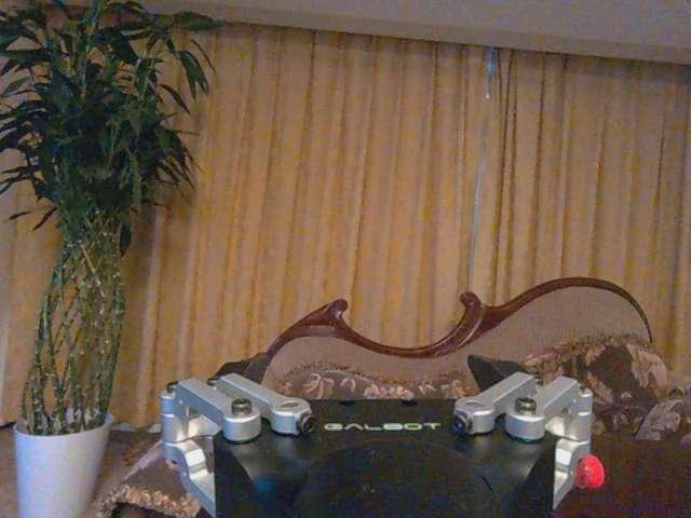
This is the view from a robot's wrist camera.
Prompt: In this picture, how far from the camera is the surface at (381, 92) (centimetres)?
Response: approximately 233.6 centimetres

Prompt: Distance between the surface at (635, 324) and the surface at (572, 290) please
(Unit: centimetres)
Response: approximately 28.9 centimetres

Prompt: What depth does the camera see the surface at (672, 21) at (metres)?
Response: approximately 1.918 metres

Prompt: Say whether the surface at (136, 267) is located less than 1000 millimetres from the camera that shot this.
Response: no

